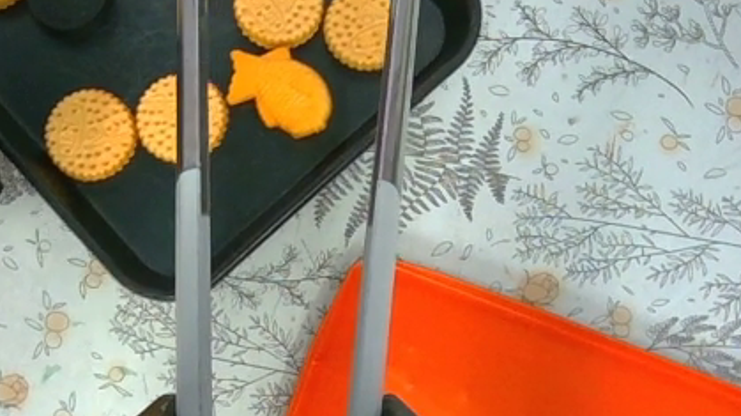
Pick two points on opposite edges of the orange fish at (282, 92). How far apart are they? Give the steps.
Real span ~ 5.4 cm
Endpoints: (229, 92), (329, 92)
Apparent span = 329 - 229 = 100 px
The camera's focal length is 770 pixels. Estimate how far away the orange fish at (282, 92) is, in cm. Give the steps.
Distance from the camera = focal length * real span / apparent span = 770 * 5.4 / 100 = 41.6 cm
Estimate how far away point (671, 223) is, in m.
0.405
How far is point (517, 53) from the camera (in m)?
0.414
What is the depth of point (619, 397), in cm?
39.8
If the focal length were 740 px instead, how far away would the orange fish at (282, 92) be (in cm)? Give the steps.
Distance from the camera = focal length * real span / apparent span = 740 * 5.4 / 100 = 40.0 cm
